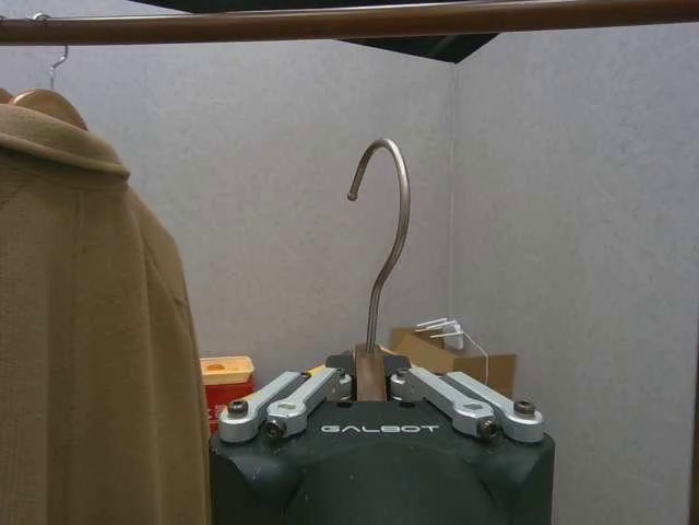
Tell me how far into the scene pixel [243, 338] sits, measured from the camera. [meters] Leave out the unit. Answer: 2.021
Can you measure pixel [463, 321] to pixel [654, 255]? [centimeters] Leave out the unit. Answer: 101.0
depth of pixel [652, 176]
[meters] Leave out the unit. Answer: 1.236
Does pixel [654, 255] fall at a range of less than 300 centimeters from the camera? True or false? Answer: true
